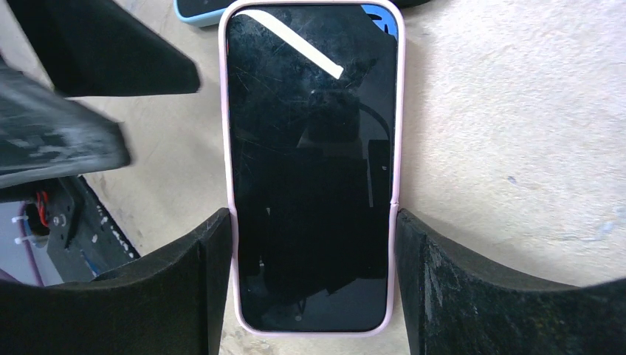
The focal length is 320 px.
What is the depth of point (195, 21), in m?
0.200
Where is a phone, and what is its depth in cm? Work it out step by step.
Position in the image: (311, 55)
Opposite edges: (226, 167), (399, 167)
Span in the image = 399 - 226 = 173 px
Physical span ~ 7.3 cm
Distance = focal length * physical span / span in the image = 320 * 7.3 / 173 = 13.5 cm
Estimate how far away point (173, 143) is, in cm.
24.2
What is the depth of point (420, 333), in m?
0.108
